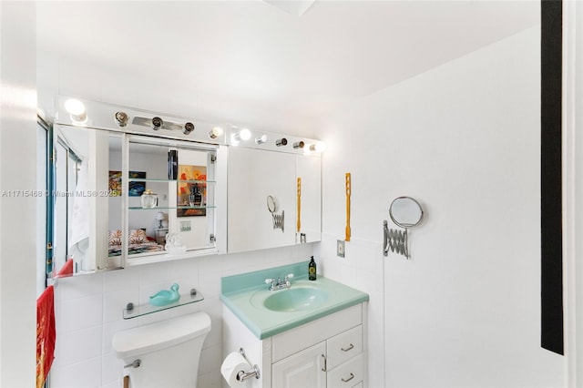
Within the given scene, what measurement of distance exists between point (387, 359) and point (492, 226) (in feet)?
3.32

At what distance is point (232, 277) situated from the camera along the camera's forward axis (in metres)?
1.69

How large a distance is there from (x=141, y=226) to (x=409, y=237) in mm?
1524

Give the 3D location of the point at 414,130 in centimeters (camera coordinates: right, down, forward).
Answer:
(70, -36, 137)

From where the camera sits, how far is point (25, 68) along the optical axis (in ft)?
1.13

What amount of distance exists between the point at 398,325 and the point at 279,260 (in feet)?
3.02

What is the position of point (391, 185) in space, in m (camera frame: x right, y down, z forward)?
(0.61, -0.05, 1.50)

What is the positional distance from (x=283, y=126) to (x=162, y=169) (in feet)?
3.17

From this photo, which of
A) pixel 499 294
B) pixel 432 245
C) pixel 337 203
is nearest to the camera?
pixel 499 294

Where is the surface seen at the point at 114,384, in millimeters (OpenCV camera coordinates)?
(-943, 1016, 1293)

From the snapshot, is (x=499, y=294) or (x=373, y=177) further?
(x=373, y=177)

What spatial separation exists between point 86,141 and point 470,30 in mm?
1816

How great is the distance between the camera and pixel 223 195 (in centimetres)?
163

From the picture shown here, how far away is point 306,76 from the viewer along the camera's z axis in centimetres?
140

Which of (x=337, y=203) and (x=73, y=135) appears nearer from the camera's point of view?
(x=73, y=135)

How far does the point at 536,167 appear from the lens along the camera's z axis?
971 millimetres

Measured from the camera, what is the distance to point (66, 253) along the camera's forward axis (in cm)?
116

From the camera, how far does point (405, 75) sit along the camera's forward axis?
1366 mm

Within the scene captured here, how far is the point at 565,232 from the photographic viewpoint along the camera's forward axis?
254 mm

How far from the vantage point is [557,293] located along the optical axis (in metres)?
0.27

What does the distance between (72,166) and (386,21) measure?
1.56 meters

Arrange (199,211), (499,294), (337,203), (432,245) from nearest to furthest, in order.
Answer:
(499,294), (432,245), (199,211), (337,203)

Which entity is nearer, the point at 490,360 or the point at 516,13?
the point at 516,13
